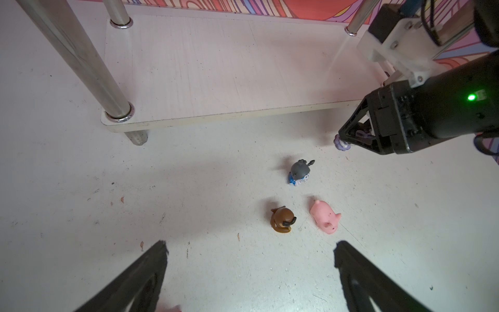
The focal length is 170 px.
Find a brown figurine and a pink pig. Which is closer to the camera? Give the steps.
Brown figurine: pixel (283, 218), depth ≈ 22.7 cm
Pink pig: pixel (323, 213), depth ≈ 26.0 cm
Comparison: 22.7 < 26.0
Closer to the camera: brown figurine
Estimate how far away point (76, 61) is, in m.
0.139
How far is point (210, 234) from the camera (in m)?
0.239
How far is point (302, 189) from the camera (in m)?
0.294
